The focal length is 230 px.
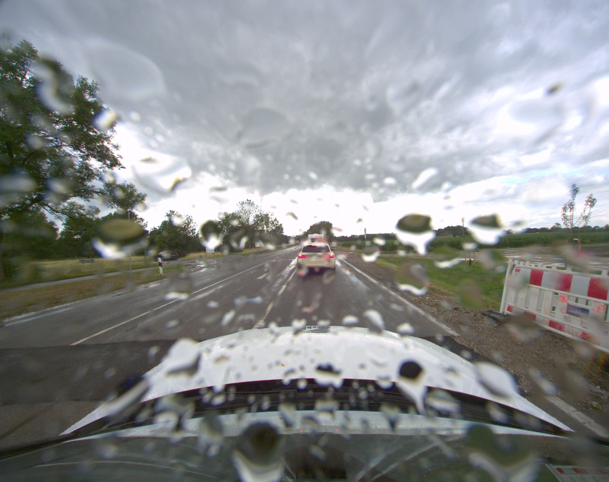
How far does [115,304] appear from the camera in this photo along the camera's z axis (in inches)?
244

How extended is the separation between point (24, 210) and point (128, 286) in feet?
29.6

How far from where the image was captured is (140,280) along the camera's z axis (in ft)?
36.8

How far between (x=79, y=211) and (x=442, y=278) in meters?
26.3

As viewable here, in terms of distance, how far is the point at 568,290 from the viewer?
3.28m

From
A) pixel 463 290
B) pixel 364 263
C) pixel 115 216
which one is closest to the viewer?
pixel 463 290

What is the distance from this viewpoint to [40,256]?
5016cm

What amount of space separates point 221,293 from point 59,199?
17797 mm

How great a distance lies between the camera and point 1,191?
38.3ft

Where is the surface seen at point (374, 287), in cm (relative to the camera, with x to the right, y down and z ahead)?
(207, 150, 719)

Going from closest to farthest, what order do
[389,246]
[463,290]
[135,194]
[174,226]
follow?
[463,290], [135,194], [389,246], [174,226]

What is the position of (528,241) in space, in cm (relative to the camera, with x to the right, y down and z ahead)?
(3494, 26, 3620)

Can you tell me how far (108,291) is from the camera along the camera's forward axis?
8253 millimetres

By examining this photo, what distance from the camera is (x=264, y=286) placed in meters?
8.18

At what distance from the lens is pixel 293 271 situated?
11572mm

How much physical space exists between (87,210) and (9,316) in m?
17.5

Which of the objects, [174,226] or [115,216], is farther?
[115,216]

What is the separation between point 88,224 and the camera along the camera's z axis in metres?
18.6

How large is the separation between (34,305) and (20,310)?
41.5 inches

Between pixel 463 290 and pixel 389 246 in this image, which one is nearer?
pixel 463 290

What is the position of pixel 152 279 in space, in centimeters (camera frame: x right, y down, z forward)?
(-746, 185, 1087)

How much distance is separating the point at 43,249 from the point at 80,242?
7.44 m

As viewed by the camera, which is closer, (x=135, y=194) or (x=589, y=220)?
(x=589, y=220)
